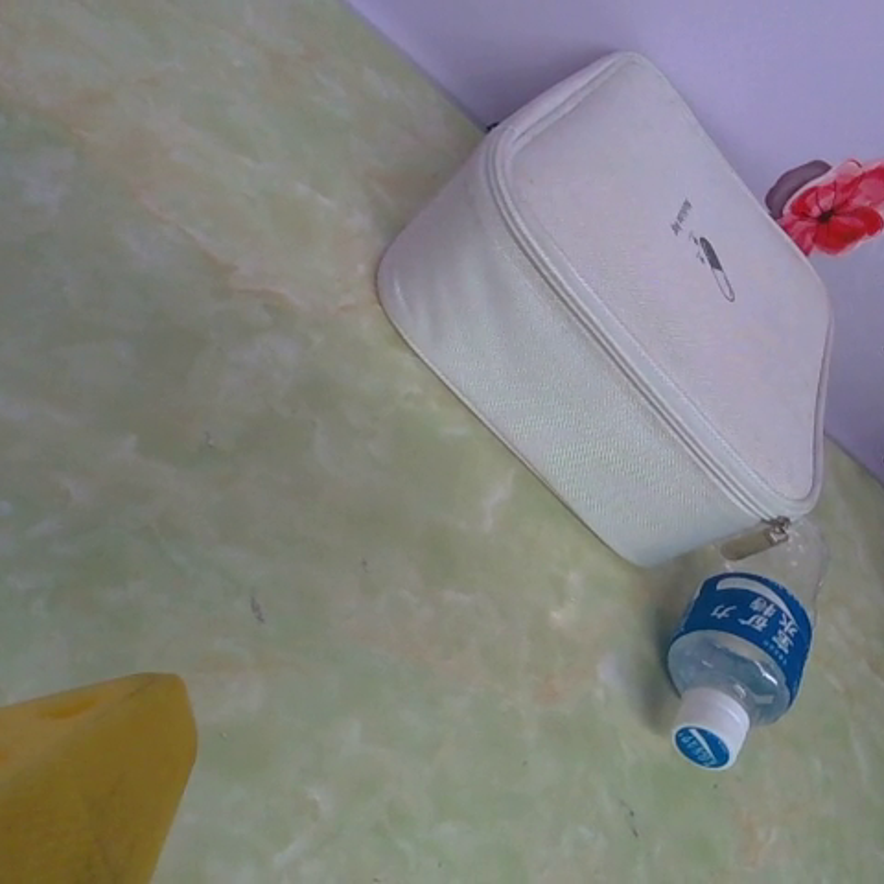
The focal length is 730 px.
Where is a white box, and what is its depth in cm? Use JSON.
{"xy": [634, 314], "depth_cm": 31.0}
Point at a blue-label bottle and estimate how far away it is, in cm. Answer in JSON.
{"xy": [741, 649], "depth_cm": 33.0}
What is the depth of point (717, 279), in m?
0.39
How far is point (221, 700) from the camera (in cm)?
22.4
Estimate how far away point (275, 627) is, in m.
0.24
